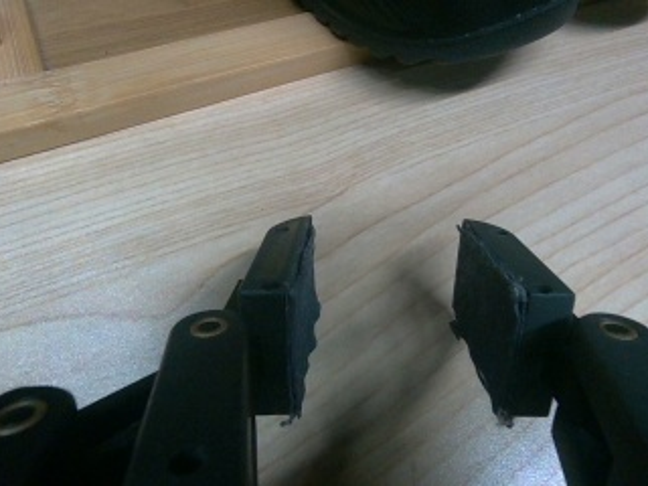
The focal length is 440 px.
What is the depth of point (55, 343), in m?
0.100
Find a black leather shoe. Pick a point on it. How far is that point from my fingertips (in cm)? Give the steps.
Where the fingertips would meet: pixel (383, 272), depth ~ 11.4 cm
Black leather shoe: pixel (448, 31), depth ~ 12.3 cm
Forward = object depth - fingertip depth = 12.3 - 11.4 = 0.9 cm
Right of the fingertips ~ 1.9 cm
Down from the fingertips ~ -6.7 cm
Distance = sqrt(forward**2 + right**2 + down**2) = sqrt(0.9**2 + 1.9**2 + (-6.7)**2) = 7.0 cm
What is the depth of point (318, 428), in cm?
9.6
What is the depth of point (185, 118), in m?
0.137
